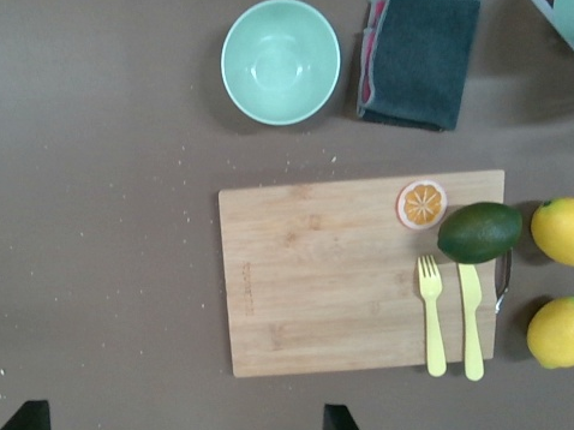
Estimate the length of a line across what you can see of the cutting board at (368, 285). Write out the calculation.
True size ≈ 23.6 cm
Opposite edges: (360, 181), (375, 367)
Size in the image = sqrt((375 - 360)^2 + (367 - 181)^2) = 187 px
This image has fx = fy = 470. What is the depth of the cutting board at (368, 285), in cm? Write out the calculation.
Depth = focal length * true size / size in the image = 470 * 23.6 / 187 = 59.3 cm
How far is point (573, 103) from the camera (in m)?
0.52
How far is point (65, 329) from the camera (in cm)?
59.8
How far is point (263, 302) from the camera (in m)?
0.57
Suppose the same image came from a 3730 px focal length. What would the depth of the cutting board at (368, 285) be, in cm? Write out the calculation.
Depth = focal length * true size / size in the image = 3730 * 23.6 / 187 = 470.7 cm
